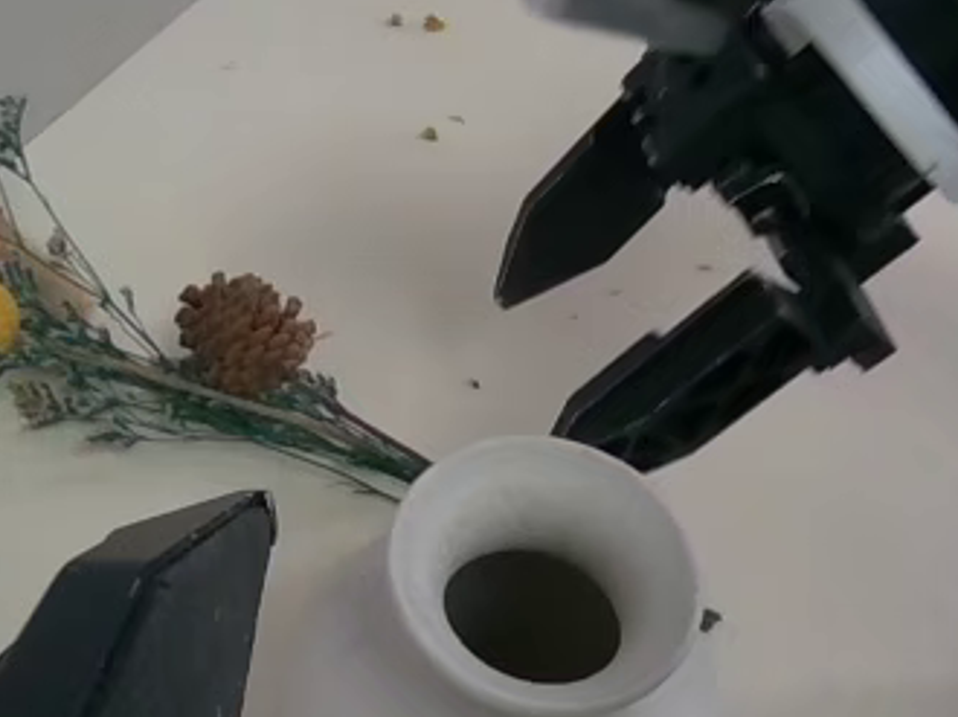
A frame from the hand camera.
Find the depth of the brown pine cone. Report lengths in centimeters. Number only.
33.5
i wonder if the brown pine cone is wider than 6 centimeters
no
